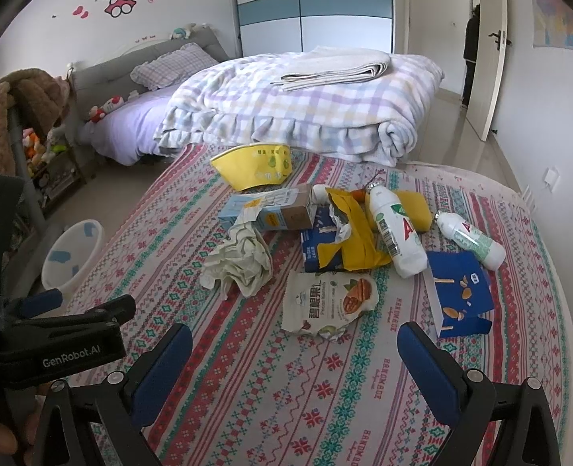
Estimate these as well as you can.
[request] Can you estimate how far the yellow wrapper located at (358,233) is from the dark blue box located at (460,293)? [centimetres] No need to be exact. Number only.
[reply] 12
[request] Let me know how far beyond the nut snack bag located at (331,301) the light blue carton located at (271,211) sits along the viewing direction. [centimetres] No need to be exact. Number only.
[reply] 5
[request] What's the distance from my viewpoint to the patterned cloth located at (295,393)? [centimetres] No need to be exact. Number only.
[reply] 16
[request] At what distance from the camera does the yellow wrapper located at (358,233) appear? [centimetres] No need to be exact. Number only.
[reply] 24
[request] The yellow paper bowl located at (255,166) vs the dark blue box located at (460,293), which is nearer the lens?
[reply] dark blue box
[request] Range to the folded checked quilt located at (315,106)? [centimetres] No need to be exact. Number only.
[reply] 37
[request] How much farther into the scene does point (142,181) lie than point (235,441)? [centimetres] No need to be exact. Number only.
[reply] 95
